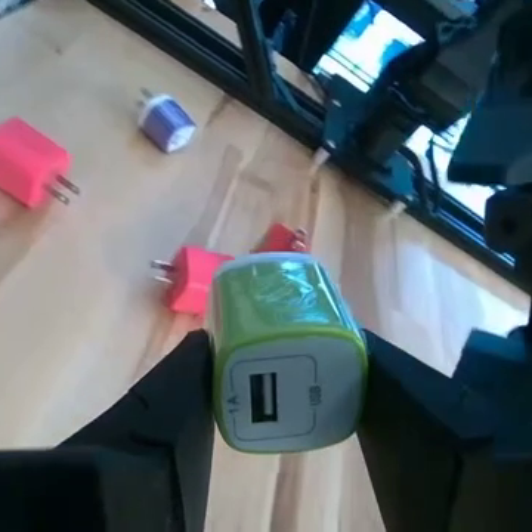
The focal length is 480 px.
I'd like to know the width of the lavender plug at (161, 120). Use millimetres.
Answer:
about 48 millimetres
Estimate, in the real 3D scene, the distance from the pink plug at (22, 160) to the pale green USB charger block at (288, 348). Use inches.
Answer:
about 9.4 inches
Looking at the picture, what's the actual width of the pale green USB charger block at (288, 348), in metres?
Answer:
about 0.027 metres
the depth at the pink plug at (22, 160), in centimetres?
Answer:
about 26.8 centimetres
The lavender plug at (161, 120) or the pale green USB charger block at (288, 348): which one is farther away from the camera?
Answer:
the lavender plug
